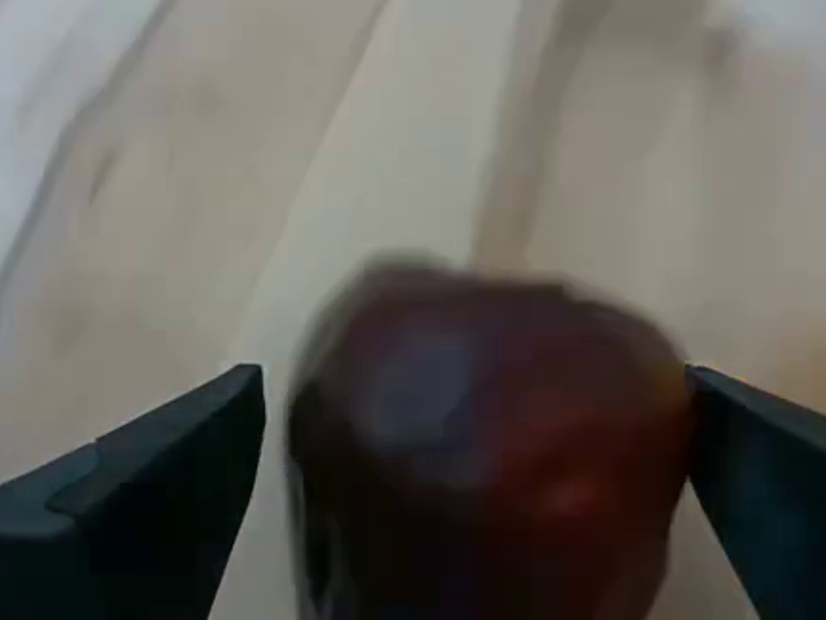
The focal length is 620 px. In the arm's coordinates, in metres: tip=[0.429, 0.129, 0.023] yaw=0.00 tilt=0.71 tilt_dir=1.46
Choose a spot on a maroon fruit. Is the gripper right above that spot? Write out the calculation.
Maroon fruit: at (491, 418)
Spot straight below the gripper: (472, 390)
Gap right in the picture: about -0.004 m
Gap up in the picture: about -0.010 m
Picture right, in the arm's axes = (cos(yaw), sin(yaw)) = (cos(0.00), sin(0.00)) = (1.000, 0.000)
Picture up, in the arm's axes = (-sin(yaw), cos(yaw)) = (0.000, 1.000)
Move = gap right * picture right + gap up * picture up = -0.004 * (1.000, 0.000) + (-0.010) * (0.000, 1.000) = (-0.004, -0.010) m
Goal = tip + move = (0.429, 0.129) + (-0.004, -0.010) = (0.425, 0.119) m
Distance to move = sqrt((-0.004)^2 + (-0.010)^2) = 0.011 m
Lined up (within 0.02 m)? 0.011 < 0.02, so yes
